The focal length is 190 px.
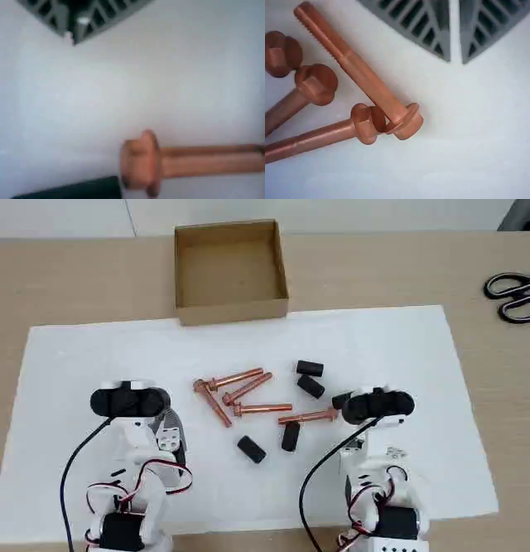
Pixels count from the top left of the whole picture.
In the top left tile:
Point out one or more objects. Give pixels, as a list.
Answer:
- sleeve (70, 190)

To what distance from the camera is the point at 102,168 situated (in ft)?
0.448
